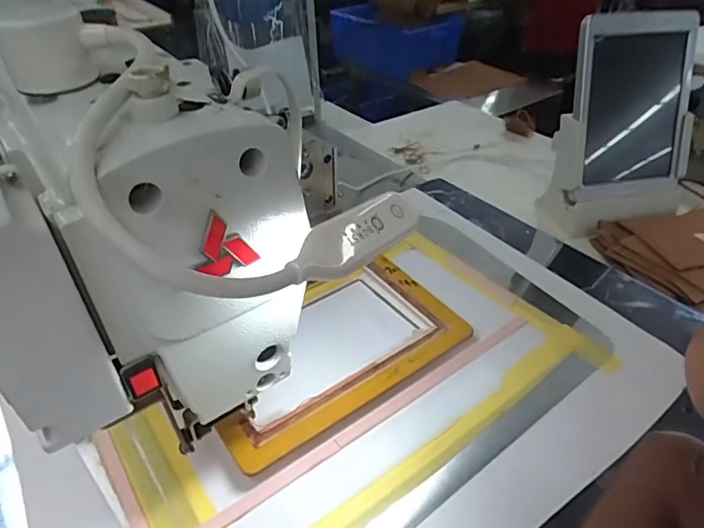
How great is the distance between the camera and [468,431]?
1.293 ft

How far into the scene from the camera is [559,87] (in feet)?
6.92

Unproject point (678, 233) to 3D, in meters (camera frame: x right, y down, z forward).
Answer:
(0.380, -0.035, 0.587)

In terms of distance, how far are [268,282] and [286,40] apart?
970 mm

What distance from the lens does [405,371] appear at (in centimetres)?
41.6

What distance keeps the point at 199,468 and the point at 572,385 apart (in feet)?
1.00

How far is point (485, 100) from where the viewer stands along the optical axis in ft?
7.09

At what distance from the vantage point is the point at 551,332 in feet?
1.54

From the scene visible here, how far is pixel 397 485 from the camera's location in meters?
0.36

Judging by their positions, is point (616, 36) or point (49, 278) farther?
point (616, 36)

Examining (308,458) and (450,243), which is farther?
(450,243)

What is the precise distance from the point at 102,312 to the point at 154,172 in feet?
0.24

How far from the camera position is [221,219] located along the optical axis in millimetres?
233

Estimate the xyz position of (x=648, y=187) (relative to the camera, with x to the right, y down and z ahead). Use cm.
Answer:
(37.7, -9.7, 64.0)

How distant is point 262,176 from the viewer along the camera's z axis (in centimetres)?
23.9

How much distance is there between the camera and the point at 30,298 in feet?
0.66

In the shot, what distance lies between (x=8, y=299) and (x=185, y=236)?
0.07 meters

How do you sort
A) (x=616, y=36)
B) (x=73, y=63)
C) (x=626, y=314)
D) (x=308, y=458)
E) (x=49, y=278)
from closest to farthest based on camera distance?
(x=49, y=278) → (x=73, y=63) → (x=308, y=458) → (x=626, y=314) → (x=616, y=36)

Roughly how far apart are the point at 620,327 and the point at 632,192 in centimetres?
24.0

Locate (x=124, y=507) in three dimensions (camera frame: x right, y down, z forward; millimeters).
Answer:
(-154, 165, 342)

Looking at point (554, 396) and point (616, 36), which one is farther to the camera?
point (616, 36)

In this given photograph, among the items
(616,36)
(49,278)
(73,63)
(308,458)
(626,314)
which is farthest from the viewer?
(616,36)

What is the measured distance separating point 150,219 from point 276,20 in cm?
95.5
